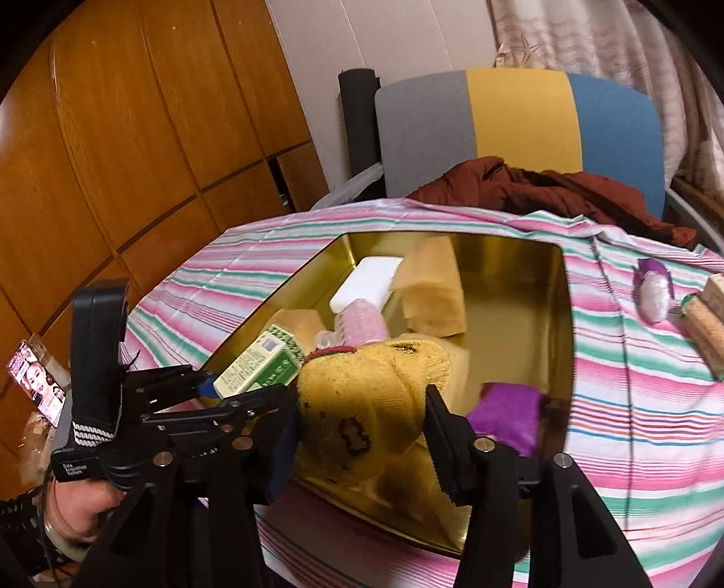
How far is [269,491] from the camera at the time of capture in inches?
2.56

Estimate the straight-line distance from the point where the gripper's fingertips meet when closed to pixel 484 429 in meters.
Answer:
0.079

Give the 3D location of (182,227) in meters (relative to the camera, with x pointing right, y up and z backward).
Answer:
(-0.618, 0.312, -0.789)

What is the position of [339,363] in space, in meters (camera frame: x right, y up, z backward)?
(-0.008, -0.018, -0.105)

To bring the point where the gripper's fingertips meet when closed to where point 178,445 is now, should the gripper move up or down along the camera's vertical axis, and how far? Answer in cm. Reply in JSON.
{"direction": "down", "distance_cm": 2.7}

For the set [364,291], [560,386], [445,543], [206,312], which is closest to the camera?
[445,543]

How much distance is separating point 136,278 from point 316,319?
0.785m

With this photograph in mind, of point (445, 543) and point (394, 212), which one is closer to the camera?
point (445, 543)

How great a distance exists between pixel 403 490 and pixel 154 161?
3.462ft

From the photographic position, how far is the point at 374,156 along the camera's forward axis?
104.8 cm

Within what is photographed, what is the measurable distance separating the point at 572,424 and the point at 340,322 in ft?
0.706

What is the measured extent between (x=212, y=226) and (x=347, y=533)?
105.0cm

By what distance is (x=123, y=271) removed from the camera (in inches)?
24.25

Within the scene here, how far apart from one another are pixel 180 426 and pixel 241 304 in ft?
1.010

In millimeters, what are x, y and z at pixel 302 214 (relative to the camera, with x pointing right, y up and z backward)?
(-147, 260, -665)

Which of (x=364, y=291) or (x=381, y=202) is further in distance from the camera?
(x=381, y=202)

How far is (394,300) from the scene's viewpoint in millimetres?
307

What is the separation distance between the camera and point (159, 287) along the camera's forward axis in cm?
63.3

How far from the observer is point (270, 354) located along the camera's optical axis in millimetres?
194

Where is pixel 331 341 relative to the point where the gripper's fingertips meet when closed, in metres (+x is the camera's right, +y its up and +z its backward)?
(-0.027, 0.015, -0.116)

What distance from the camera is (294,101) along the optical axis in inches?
43.52

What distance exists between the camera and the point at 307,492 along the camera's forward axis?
16.8 cm

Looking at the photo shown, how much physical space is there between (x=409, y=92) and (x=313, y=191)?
29.81 inches

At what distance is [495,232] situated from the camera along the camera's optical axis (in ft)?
1.215

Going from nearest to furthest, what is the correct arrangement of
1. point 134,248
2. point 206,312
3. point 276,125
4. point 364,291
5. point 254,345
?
point 254,345 → point 364,291 → point 206,312 → point 134,248 → point 276,125

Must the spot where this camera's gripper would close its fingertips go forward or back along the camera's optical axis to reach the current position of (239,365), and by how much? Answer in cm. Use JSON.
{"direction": "forward", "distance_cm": 6.2}
